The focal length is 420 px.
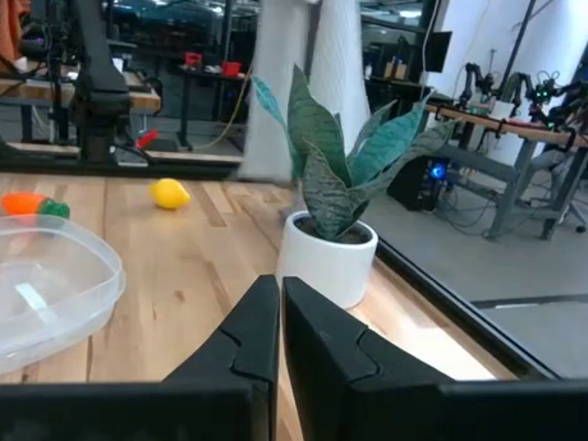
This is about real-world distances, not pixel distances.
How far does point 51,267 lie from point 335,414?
0.41 metres

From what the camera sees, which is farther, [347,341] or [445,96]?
[445,96]

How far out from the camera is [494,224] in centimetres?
317.8

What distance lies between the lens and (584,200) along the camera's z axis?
4362mm

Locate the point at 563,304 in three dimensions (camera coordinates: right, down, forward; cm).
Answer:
(142.4, 45.1, 235.6)

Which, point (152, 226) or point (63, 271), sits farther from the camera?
point (152, 226)

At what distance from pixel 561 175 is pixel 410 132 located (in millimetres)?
3574

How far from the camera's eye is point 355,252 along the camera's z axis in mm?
419

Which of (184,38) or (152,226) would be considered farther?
(184,38)

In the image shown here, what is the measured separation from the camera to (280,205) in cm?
70.6

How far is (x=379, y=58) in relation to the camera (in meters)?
4.47

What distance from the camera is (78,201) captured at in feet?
1.86

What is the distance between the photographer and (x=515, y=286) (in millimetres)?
2453

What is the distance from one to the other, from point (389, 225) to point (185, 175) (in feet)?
7.98

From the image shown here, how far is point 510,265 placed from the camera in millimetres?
2740

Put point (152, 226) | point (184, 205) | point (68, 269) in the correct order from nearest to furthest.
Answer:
point (68, 269), point (152, 226), point (184, 205)

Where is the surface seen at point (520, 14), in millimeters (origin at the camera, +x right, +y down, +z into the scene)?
(2010, -1836, 3910)

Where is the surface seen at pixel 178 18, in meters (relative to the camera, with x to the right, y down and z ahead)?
(-1.171, -2.042, 4.086)

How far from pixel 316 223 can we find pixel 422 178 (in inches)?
122.27

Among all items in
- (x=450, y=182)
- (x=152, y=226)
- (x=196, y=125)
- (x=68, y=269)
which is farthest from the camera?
(x=196, y=125)

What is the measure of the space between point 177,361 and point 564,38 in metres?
4.62

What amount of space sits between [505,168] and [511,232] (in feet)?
1.67

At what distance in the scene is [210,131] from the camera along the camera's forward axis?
4.64 meters
